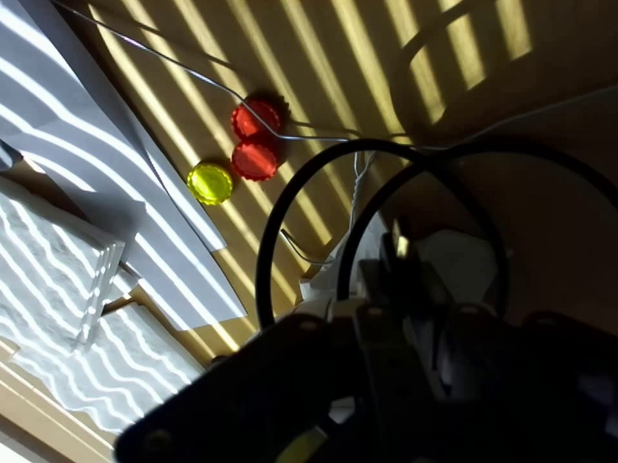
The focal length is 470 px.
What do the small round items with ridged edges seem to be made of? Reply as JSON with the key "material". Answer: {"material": "plastic"}
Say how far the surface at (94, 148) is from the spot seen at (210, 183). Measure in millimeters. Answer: The surface at (94, 148) and the spot seen at (210, 183) are 79 mm apart.
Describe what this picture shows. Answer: Red and yellow caps, a thin wire and some pale sheets or cloths lie on a brown surface striped with light, with dark gripper parts and looping black cables in front.
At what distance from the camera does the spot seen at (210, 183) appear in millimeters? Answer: The spot seen at (210, 183) lies at roughly 331 mm from the camera.
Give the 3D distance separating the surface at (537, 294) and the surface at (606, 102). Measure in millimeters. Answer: The estimated distance from the surface at (606, 102) to the surface at (537, 294) is 163 mm.
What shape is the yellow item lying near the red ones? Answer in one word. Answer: Round
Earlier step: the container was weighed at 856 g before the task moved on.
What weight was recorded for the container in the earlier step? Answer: 856 g
